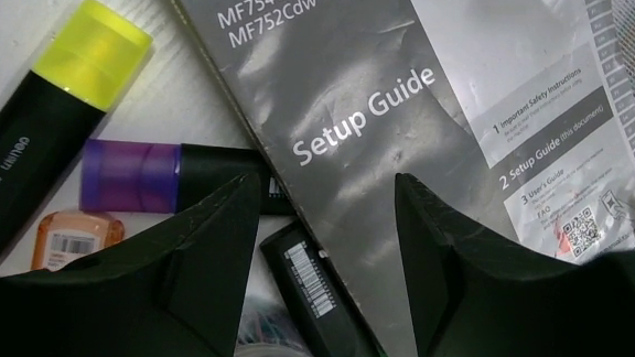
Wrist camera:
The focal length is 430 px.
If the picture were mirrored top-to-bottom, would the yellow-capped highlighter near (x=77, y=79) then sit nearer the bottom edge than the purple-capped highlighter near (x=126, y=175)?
Yes
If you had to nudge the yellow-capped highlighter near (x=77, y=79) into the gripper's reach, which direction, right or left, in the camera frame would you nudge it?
Right
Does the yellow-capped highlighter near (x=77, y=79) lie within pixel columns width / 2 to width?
No
